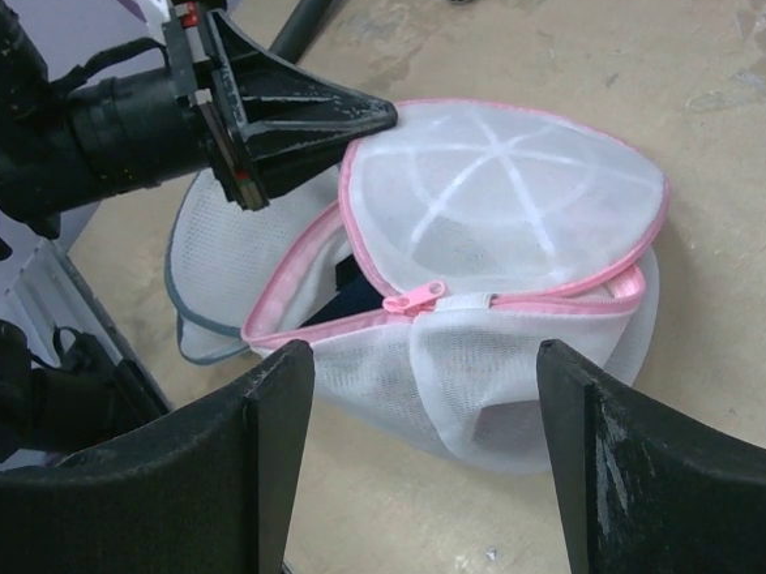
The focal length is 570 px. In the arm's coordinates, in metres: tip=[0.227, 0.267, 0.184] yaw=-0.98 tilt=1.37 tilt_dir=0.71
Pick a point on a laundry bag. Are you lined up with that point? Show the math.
Laundry bag: at (495, 217)
Where the gripper would land if it went straight down: (600, 451)
Offset right in the picture ≈ -0.007 m
Offset up in the picture ≈ 0.083 m
Picture right, in the arm's axes = (cos(yaw), sin(yaw)) = (cos(-0.98), sin(-0.98)) = (0.557, -0.830)
Picture up, in the arm's axes = (-sin(yaw), cos(yaw)) = (0.830, 0.557)
Move = offset right × picture right + offset up × picture up = -0.007 × (0.557, -0.830) + 0.083 × (0.830, 0.557) = (0.065, 0.052) m
Goal = tip + move = (0.227, 0.267) + (0.065, 0.052) = (0.292, 0.319) m
Length of the move = √(0.065² + 0.052²) = 0.083 m
Lined up (within 0.02 m)? 0.083 ≥ 0.02, so no
